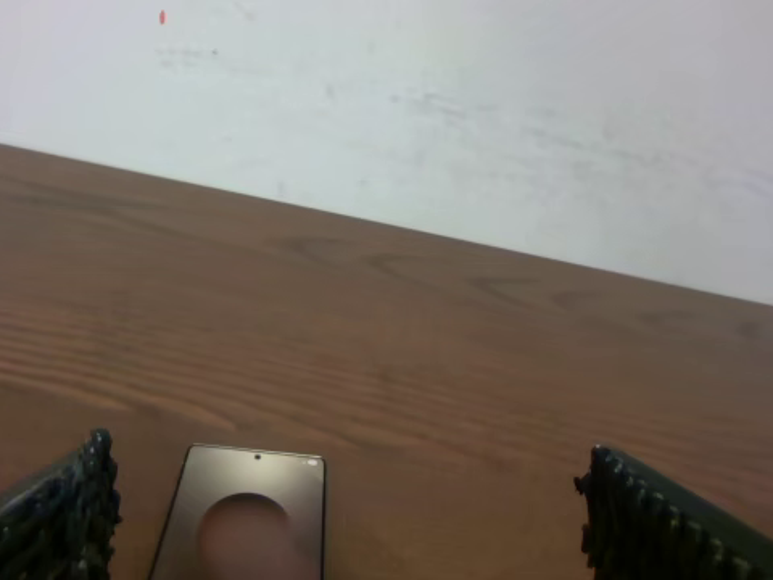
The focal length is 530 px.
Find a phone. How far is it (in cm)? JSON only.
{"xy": [243, 529], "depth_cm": 26.1}
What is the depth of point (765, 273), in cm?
69.1
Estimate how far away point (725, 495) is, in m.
0.363
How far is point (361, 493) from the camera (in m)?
0.296
